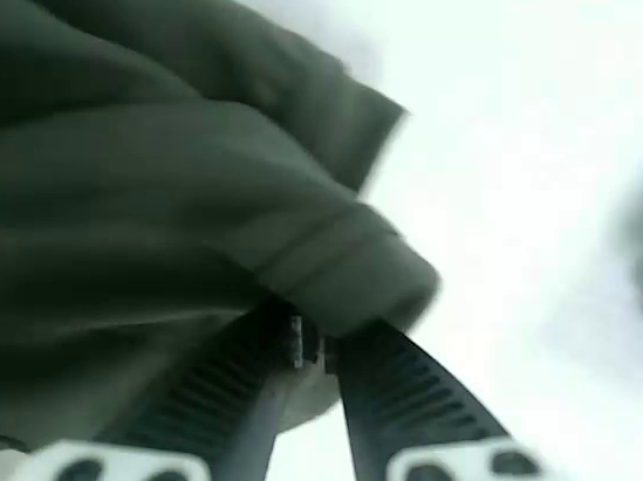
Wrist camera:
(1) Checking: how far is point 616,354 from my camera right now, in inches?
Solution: 6.4
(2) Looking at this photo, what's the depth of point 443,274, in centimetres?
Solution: 15.5
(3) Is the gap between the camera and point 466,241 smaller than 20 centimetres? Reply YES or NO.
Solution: YES
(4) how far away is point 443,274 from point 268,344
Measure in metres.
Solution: 0.066
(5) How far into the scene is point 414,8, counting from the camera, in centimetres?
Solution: 12.1
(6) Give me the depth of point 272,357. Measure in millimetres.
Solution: 107
